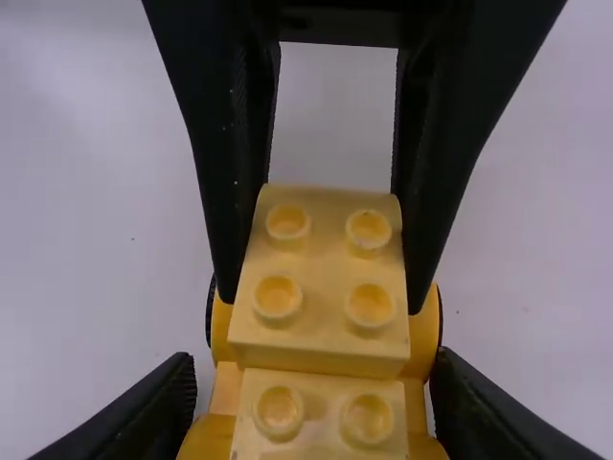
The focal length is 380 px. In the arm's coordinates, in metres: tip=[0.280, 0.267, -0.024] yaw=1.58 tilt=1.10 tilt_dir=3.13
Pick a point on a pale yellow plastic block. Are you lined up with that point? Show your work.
Pale yellow plastic block: pixel (320, 304)
Where the gripper would land if lowered straight down: (310, 372)
Error right in the picture ~ 0.001 m
Error up in the picture ~ 0.003 m
Picture right, in the arm's axes = (cos(yaw), sin(yaw)) = (cos(1.58), sin(1.58)) = (-0.009, 1.000)
Picture up, in the arm's axes = (-sin(yaw), cos(yaw)) = (-1.000, -0.009)
Move = error right * picture right + error up * picture up = 0.001 * (-0.009, 1.000) + 0.003 * (-1.000, -0.009) = (-0.003, 0.001) m
Target = tip + move = (0.280, 0.267) + (-0.003, 0.001) = (0.277, 0.268) m
Length of the move = sqrt((-0.003)**2 + 0.001**2) = 0.003 m
Lined up (within 0.02 m)? 0.003 < 0.02, so yes
